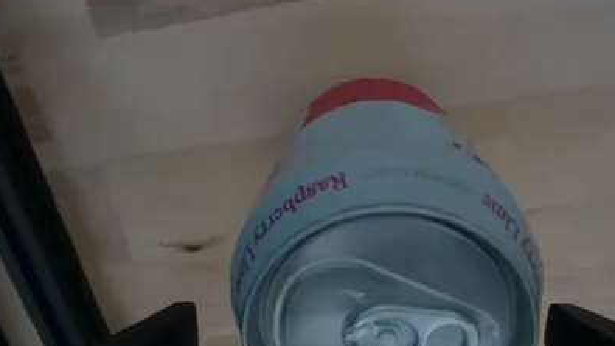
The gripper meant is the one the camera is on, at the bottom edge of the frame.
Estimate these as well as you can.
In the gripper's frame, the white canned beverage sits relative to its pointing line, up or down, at 2.6 centimetres up.
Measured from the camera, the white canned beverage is 7.9 centimetres away.
